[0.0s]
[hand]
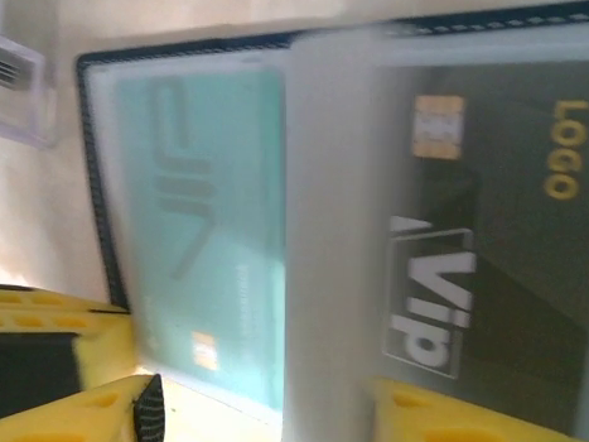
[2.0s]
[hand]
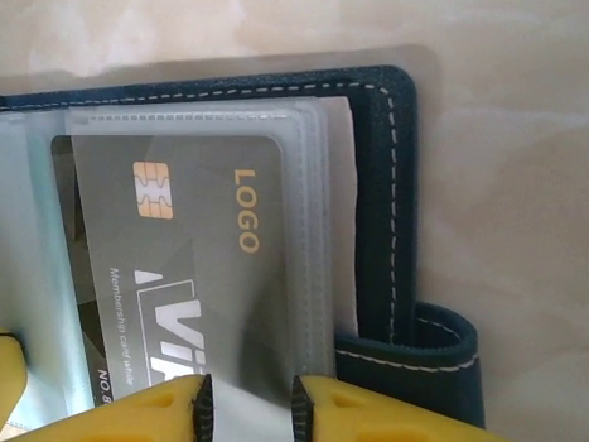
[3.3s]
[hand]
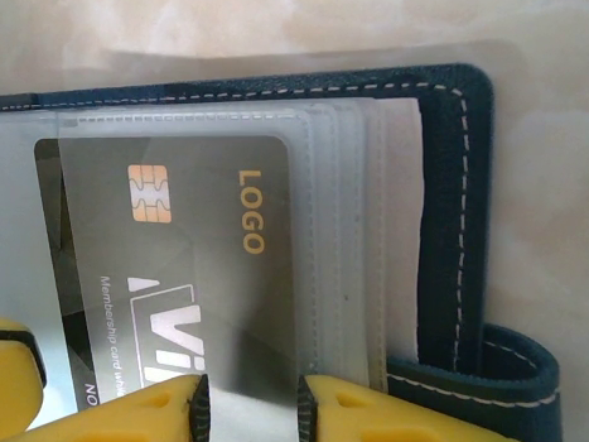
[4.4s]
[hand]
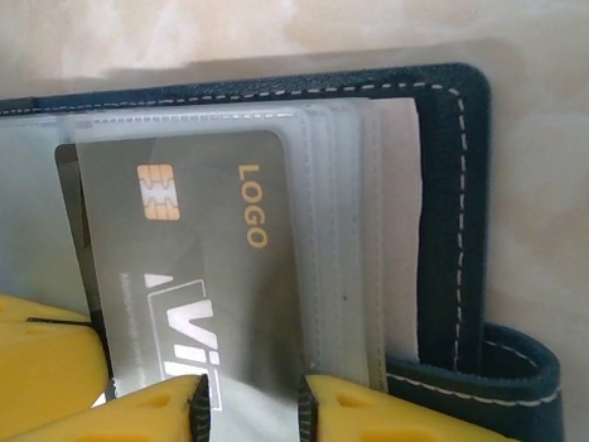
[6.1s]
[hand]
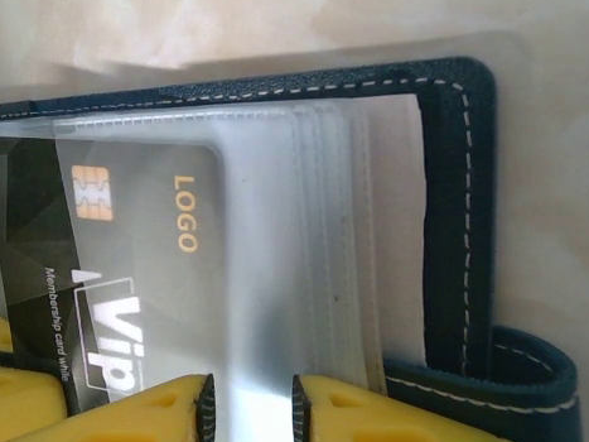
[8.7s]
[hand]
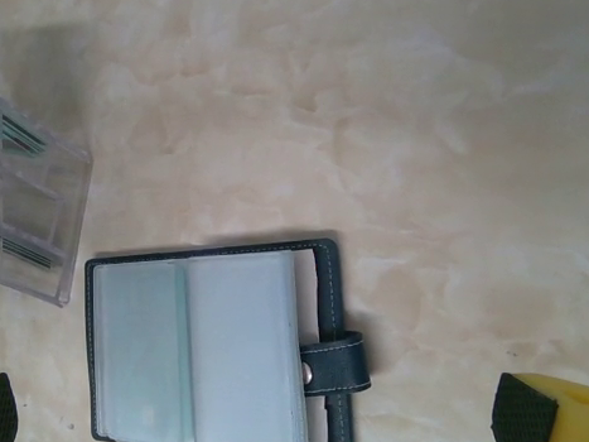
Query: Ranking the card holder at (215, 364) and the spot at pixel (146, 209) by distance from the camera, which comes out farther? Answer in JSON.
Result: {"result": "spot at pixel (146, 209)"}
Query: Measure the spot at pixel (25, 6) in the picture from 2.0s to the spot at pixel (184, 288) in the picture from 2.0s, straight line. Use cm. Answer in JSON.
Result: {"result_cm": 8.0}
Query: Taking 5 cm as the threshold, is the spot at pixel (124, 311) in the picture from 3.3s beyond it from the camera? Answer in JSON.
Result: {"result": true}
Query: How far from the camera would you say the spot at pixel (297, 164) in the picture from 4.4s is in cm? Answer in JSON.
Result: {"result_cm": 7.9}
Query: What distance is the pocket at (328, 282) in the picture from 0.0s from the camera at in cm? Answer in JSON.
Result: {"result_cm": 10.7}
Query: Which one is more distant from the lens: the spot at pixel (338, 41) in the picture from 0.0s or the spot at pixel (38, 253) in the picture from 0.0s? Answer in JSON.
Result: {"result": "spot at pixel (38, 253) in the picture from 0.0s"}
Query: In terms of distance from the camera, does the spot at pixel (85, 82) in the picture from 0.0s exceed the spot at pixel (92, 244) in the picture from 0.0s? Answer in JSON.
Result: {"result": false}
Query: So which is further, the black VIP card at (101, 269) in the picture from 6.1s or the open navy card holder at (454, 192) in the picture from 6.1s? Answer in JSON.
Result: {"result": "black VIP card"}
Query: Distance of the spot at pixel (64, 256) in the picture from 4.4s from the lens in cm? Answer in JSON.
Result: {"result_cm": 11.3}
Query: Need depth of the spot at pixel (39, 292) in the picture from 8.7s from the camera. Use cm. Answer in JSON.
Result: {"result_cm": 31.3}
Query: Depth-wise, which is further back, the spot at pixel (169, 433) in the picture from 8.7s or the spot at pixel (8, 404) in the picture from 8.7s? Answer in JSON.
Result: {"result": "spot at pixel (169, 433) in the picture from 8.7s"}
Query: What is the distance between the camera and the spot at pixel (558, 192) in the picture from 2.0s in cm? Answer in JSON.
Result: {"result_cm": 7.7}
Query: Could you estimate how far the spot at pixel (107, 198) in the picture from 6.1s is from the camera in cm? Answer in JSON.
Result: {"result_cm": 9.8}
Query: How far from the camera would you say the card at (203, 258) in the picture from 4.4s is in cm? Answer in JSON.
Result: {"result_cm": 9.2}
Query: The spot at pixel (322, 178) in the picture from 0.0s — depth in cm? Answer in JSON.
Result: {"result_cm": 10.4}
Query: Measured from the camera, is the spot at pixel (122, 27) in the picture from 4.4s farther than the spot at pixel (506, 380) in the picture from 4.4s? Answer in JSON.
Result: {"result": true}
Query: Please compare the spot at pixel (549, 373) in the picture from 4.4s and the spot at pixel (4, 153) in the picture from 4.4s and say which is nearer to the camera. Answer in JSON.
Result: {"result": "spot at pixel (549, 373) in the picture from 4.4s"}
